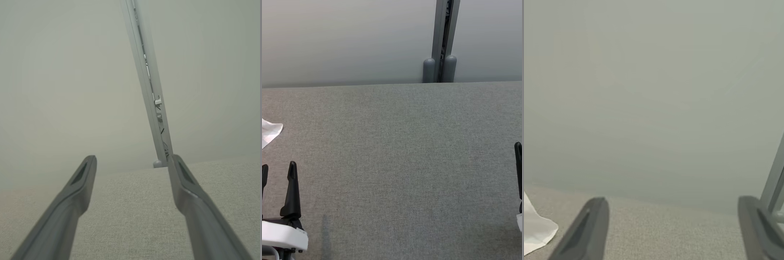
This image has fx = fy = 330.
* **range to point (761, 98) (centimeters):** 69.1
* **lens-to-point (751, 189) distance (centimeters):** 76.4
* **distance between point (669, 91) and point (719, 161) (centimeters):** 19.5
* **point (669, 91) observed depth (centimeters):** 68.9
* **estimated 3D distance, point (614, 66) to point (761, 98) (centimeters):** 30.9
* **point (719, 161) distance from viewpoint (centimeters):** 73.8
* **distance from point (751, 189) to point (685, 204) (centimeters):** 16.0
